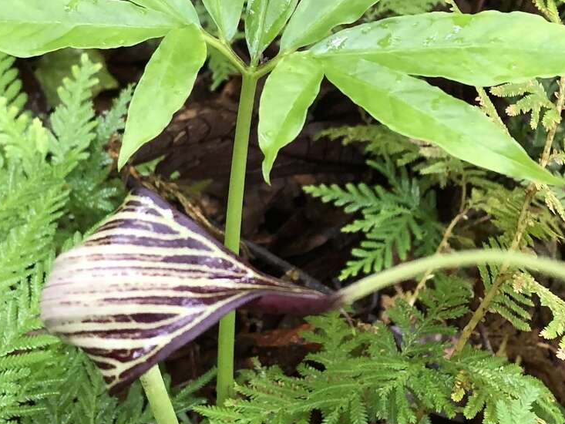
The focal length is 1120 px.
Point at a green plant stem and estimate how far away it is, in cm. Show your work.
Position in the image: (233, 224)
Edge pixels: (221, 398), (246, 72)
Span in pixels = sqrt((246 - 221)^2 + (398 - 72)^2) = 327 px
Real span: about 9.7 cm
Distance = focal length * real span / span in pixels = 1120 * 9.7 / 327 = 33.2 cm
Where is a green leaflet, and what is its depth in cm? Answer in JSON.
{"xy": [472, 48], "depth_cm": 29.7}
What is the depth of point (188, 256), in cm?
28.2
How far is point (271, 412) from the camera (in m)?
0.345
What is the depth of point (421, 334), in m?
0.382
